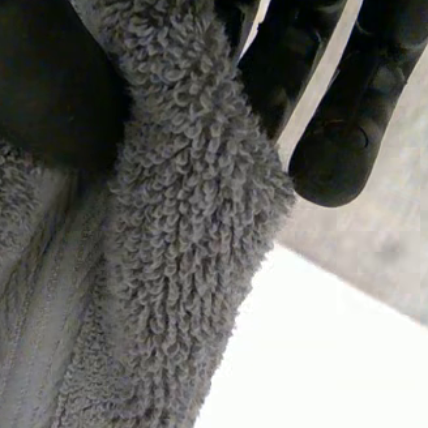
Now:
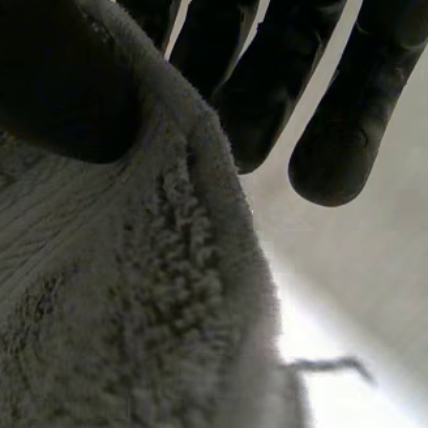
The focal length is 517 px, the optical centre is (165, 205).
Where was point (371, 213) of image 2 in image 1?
out of view
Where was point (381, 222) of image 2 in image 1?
out of view
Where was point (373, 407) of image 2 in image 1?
out of view
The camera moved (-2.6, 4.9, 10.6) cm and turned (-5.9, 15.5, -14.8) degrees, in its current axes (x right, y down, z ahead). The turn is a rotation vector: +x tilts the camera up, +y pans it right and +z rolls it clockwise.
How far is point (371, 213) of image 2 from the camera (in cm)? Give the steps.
Match in image 1: out of view, so can't triangulate
Estimated depth ≈ 56.6 cm
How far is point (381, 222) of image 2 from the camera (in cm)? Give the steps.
Match in image 1: out of view, so can't triangulate
Estimated depth ≈ 56.3 cm
